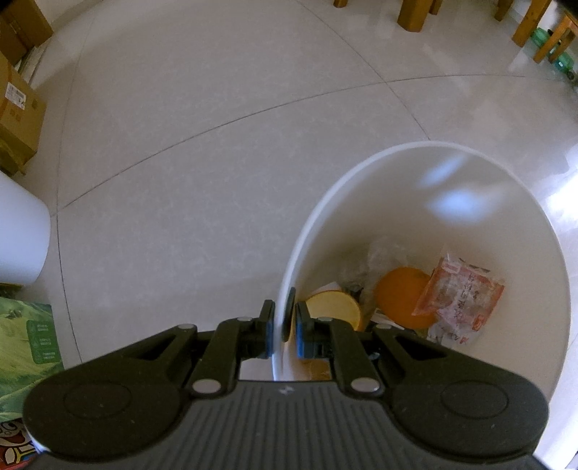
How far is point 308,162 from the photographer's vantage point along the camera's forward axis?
452 mm

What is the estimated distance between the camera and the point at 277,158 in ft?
1.486

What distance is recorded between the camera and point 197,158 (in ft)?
1.486

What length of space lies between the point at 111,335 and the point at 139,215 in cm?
21.6

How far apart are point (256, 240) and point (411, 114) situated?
415mm

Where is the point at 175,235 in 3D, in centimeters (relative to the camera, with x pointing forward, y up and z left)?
(41.9, 1.3, 18.2)

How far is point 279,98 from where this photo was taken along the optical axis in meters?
0.488

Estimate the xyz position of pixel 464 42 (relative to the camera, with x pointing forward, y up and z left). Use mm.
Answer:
(585, 697, -614)

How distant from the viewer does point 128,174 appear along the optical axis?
0.447m

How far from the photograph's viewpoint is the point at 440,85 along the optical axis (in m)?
0.513

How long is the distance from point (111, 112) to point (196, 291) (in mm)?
482

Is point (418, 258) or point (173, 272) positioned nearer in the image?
point (418, 258)

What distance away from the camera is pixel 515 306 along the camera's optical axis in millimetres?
191

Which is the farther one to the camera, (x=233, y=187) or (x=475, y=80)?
(x=475, y=80)

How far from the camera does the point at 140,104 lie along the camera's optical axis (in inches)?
19.40

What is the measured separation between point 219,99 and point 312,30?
13.57 inches

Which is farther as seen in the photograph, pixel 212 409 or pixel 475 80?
pixel 475 80
